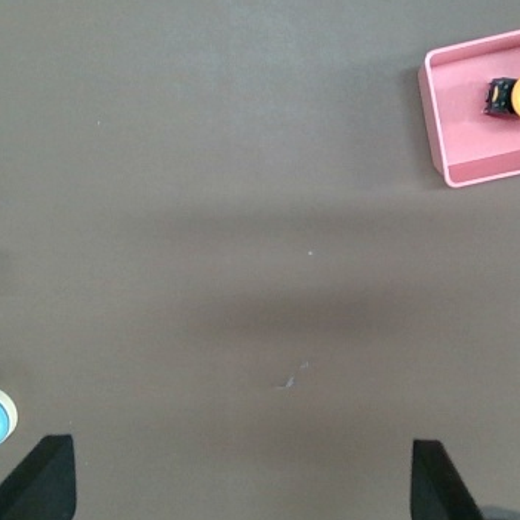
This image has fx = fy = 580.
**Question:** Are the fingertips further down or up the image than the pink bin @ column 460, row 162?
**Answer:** The fingertips are further down in the image.

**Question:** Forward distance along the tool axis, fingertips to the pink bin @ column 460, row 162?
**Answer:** Around 37.1 cm forward.

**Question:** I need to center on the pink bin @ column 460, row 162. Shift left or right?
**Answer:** I'd say right.

